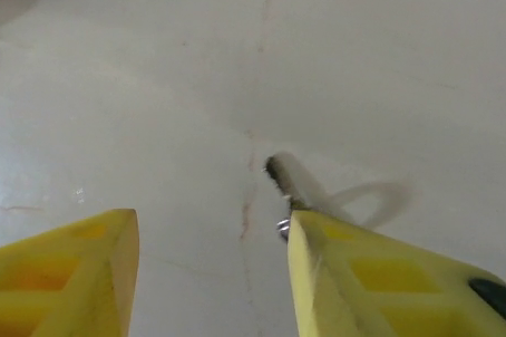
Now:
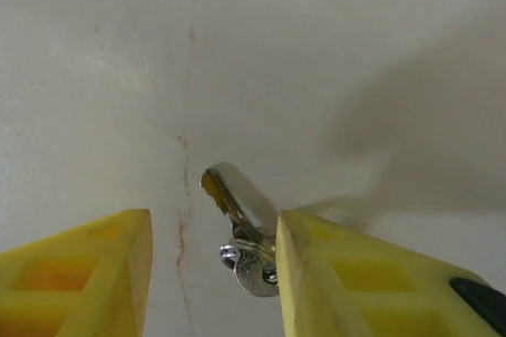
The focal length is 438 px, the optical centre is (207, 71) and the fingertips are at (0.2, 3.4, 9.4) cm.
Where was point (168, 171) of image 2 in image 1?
[237, 159]
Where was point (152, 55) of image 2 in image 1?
[227, 64]
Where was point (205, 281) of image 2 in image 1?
[264, 254]
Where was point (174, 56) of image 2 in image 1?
[245, 65]
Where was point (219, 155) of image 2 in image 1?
[280, 145]
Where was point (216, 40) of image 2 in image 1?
[279, 53]
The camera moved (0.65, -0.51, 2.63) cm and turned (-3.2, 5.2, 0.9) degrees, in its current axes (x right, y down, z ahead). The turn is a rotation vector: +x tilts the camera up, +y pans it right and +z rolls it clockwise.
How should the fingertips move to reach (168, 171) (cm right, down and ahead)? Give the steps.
In image 1: (237, 159)
Lens distortion: small
With the camera's turn undone = (237, 159) rotated by (3.2, -5.2, -0.9) degrees = (198, 133)
Disparity in y = 133 - 171 = -38 px
Pixels from centre = 133 - 71 = 62 px
Depth = (focal length · move down - pixels from centre · move ahead) / disparity = (438 · (-0.51) - 62 · 2.63) / (-38) = (-223.38 - 163.06) / (-38) = -386.44 / (-38) = 10.2 cm
Right of the camera = (x - centre x) · depth / focal length = (168 - 207) · 10.2 / 438 = -0.9 cm
Down from the camera = (y - centre y) · depth / focal length = (171 - 71) · 10.2 / 438 = 2.3 cm
Offset = (right, down, depth) - fingertips = (-0.9, 2.3, 10.2) - (0.2, 3.4, 9.4) = (-1.1, -1.1, 0.8) cm
Is that point where the fingertips would close? maybe
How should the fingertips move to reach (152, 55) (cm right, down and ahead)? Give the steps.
In image 1: (227, 64)
Lens distortion: small
With the camera's turn undone = (227, 64) rotated by (3.2, -5.2, -0.9) degrees = (187, 39)
Disparity in x = 187 - 152 = 35 px
Pixels from centre = 187 - 207 = -20 px
Depth = (focal length · move right - pixels from centre · move ahead) / disparity = (438 · 0.65 - (-20) · 2.63) / 35 = (284.7 - (-52.6)) / 35 = 337.3 / 35 = 9.6 cm
Right of the camera = (x - centre x) · depth / focal length = (152 - 207) · 9.6 / 438 = -1.2 cm
Down from the camera = (y - centre y) · depth / focal length = (55 - 71) · 9.6 / 438 = -0.4 cm
Offset = (right, down, depth) - fingertips = (-1.2, -0.4, 9.6) - (0.2, 3.4, 9.4) = (-1.4, -3.8, 0.2) cm
Is that point where the fingertips would close? no
